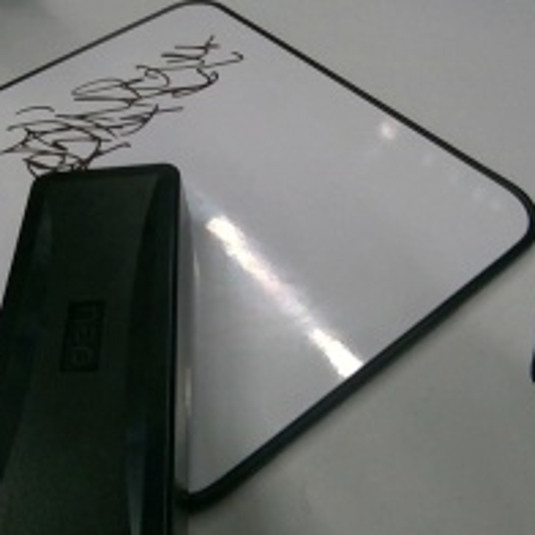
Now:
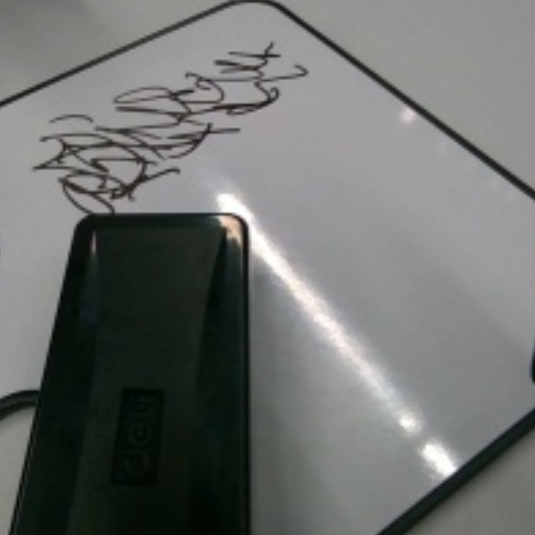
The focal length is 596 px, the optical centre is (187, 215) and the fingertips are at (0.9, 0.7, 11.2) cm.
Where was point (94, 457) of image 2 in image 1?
[45, 354]
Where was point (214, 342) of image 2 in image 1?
[147, 259]
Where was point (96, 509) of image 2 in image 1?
[46, 392]
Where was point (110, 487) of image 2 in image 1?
[58, 375]
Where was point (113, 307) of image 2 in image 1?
[62, 242]
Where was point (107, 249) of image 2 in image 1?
[58, 199]
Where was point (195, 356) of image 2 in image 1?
[131, 272]
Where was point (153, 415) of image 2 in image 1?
[95, 320]
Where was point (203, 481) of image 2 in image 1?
[137, 367]
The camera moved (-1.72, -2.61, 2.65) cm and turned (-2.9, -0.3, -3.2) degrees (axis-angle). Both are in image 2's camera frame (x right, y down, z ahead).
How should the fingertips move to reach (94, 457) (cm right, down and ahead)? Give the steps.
Same point in image 1: (45, 354)
Lens distortion: small
Corrected for the turn = (45, 354) rotated by (2.9, 0.3, 3.2) degrees = (43, 314)
Parallax in y = 314 - 457 = -143 px
Pixels from centre = 314 - 215 = 99 px
Depth = (focal length · move down - pixels from centre · move ahead) / parallax = (596 · (-2.61) - 99 · 2.65) / (-143) = (-1555.56 - 262.35) / (-143) = -1817.91 / (-143) = 12.7 cm
Right of the camera = (x - centre x) · depth / focal length = (94 - 187) · 12.7 / 596 = -2.0 cm
Down from the camera = (y - centre y) · depth / focal length = (457 - 215) · 12.7 / 596 = 5.2 cm
From the fingertips = (right, down, depth) - fingertips = (-2.0, 5.2, 12.7) - (0.9, 0.7, 11.2) = (-2.9, 4.5, 1.5) cm
Is that point where the fingertips would close? no
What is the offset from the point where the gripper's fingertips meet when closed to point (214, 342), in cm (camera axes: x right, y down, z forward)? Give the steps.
Same point in image 1: (147, 259)
Lens distortion: small
Corrected for the turn = (147, 259) rotated by (2.9, 0.3, 3.2) degrees = (149, 227)
Parallax in y = 227 - 342 = -115 px
Pixels from centre = 227 - 215 = 12 px
Depth = (focal length · move down - pixels from centre · move ahead) / parallax = (596 · (-2.61) - 12 · 2.65) / (-115) = (-1555.56 - 31.8) / (-115) = -1587.36 / (-115) = 13.8 cm
Right of the camera = (x - centre x) · depth / focal length = (214 - 187) · 13.8 / 596 = 0.6 cm
Down from the camera = (y - centre y) · depth / focal length = (342 - 215) · 13.8 / 596 = 2.9 cm
From the fingertips = (right, down, depth) - fingertips = (0.6, 2.9, 13.8) - (0.9, 0.7, 11.2) = (-0.3, 2.2, 2.6) cm
Is that point where the fingertips would close? no
